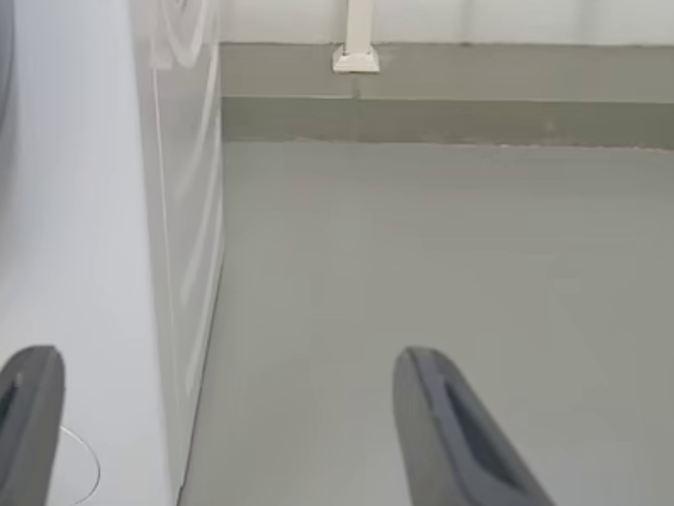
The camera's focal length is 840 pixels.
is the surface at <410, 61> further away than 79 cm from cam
yes
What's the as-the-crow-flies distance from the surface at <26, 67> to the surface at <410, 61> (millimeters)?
959 mm
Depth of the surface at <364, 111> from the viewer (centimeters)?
121 cm
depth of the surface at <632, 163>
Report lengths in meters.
1.19 m
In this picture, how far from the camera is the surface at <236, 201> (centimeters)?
107 cm
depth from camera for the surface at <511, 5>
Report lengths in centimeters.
134 cm
